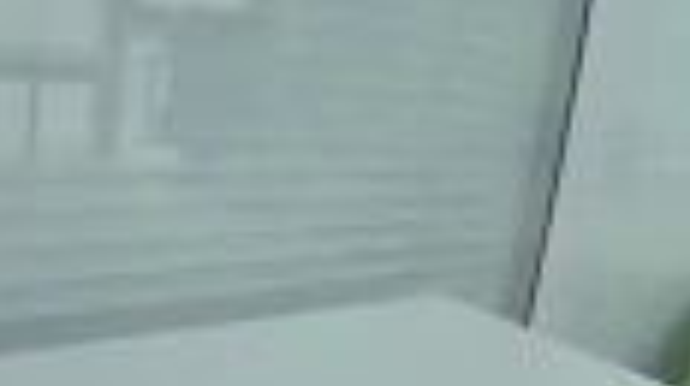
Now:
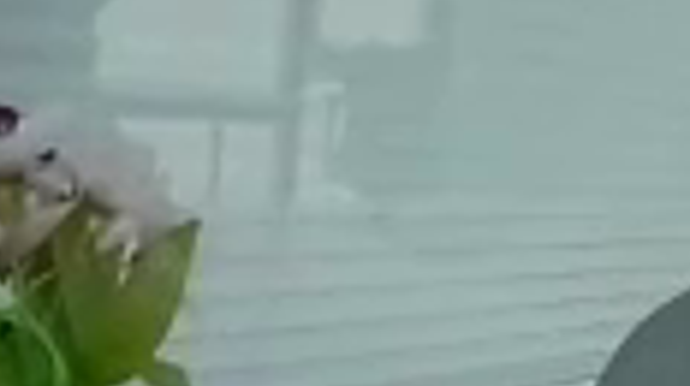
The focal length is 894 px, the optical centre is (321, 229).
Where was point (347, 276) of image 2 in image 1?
[107, 207]
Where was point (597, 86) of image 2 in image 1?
[364, 31]
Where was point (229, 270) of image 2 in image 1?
out of view
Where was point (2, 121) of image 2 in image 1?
out of view
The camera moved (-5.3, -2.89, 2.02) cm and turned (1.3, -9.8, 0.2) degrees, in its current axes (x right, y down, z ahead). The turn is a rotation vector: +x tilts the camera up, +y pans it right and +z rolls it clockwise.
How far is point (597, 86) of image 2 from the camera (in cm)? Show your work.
Match in image 1: (364, 31)
Lens distortion: too large to triangulate
Estimated depth ≈ 59.6 cm
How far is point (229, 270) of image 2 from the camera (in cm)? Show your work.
Match in image 1: out of view, so can't triangulate
Estimated depth ≈ 49.0 cm
